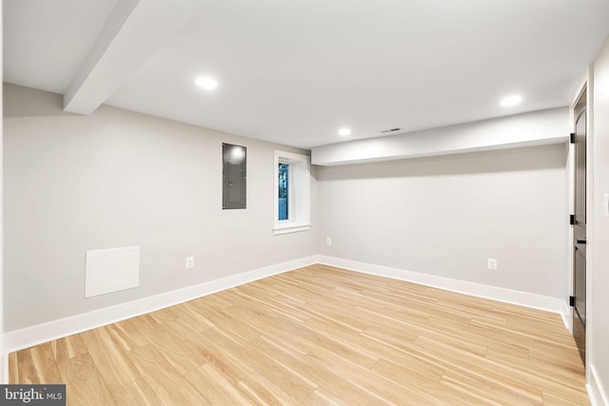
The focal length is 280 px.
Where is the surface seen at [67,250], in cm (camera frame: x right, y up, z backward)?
(-211, -42, -252)

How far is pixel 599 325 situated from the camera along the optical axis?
66.1 inches

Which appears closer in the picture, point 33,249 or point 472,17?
point 472,17

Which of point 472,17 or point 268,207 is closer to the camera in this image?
point 472,17

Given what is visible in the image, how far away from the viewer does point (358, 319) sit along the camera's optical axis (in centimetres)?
287

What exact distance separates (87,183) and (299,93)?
2119 millimetres

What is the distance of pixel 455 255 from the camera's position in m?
3.73

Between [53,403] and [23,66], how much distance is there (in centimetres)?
218

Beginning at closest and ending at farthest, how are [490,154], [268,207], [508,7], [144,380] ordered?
[508,7] < [144,380] < [490,154] < [268,207]

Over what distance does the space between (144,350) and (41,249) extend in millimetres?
1224

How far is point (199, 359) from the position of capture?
85.0 inches

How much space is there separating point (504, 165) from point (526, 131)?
0.54m

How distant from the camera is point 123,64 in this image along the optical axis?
5.52ft

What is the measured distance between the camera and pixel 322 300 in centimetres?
338

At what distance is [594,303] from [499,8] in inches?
73.2

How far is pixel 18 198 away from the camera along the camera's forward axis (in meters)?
2.27

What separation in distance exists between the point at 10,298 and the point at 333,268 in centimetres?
389

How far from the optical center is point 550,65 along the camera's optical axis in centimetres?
193

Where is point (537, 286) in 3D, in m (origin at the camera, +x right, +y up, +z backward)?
(2.60, -0.94, -3.17)

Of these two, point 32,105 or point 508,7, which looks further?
point 32,105

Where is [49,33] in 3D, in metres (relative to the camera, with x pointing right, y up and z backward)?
(-1.46, 0.97, -1.62)

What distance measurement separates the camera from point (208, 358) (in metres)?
2.17

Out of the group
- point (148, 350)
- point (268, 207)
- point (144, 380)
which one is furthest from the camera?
point (268, 207)
